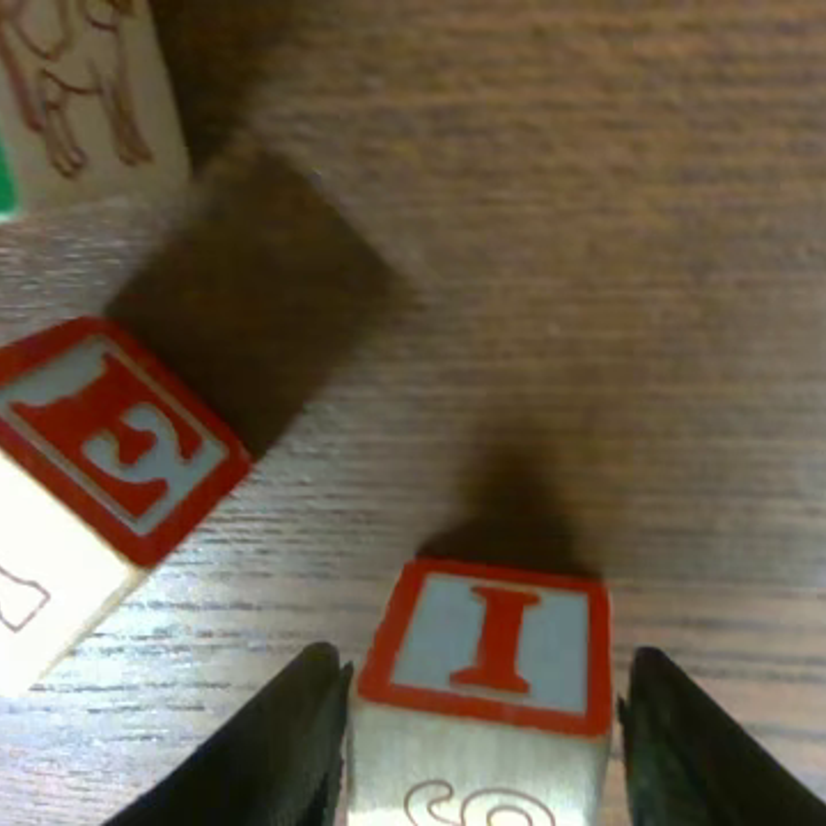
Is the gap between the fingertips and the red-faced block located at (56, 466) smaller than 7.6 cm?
Yep.

